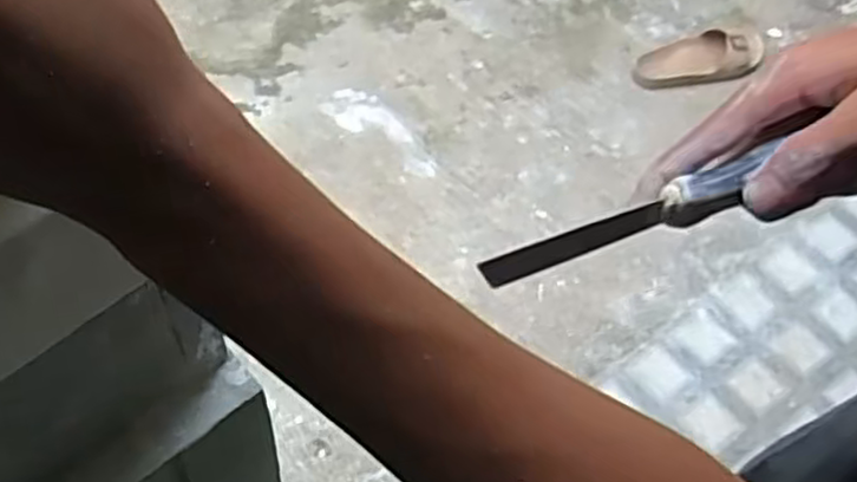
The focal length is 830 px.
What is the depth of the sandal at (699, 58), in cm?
153.2
